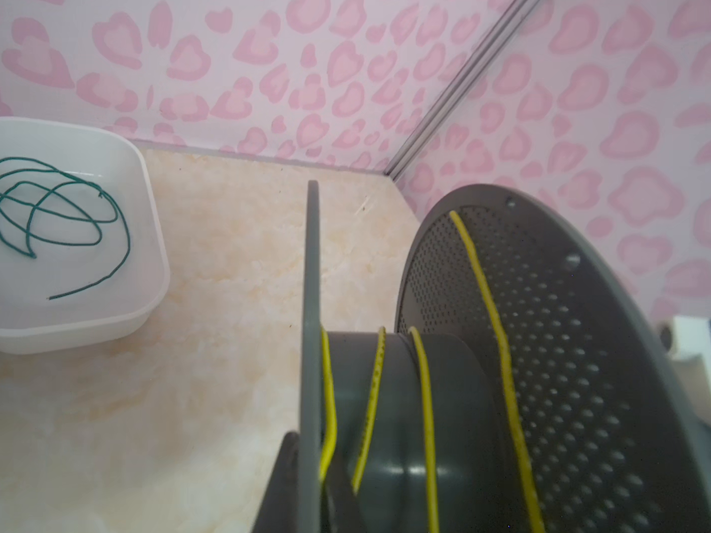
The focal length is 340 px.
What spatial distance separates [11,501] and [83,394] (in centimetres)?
8.1

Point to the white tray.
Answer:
(56, 323)

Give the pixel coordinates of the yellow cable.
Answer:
[425,400]

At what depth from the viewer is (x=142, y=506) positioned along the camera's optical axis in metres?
0.27

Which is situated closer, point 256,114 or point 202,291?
point 202,291

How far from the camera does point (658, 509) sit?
0.07m

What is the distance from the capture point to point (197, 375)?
13.74 inches

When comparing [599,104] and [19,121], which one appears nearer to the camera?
[19,121]

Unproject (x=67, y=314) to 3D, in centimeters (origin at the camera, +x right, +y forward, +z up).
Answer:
(-28.7, 29.8, -4.5)

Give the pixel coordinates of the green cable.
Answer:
(56,217)

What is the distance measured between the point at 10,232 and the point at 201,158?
0.931 feet

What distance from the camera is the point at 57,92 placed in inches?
15.27

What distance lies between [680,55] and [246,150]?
0.70 metres

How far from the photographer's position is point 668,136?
59.4 centimetres

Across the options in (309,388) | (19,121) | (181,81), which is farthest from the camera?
(181,81)

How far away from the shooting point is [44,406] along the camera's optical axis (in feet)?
0.85

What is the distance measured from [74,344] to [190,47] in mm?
389

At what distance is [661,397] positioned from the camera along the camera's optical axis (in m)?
0.07

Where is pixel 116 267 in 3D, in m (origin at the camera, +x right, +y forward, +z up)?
(-0.269, 0.344, -0.001)

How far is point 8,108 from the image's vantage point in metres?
0.37
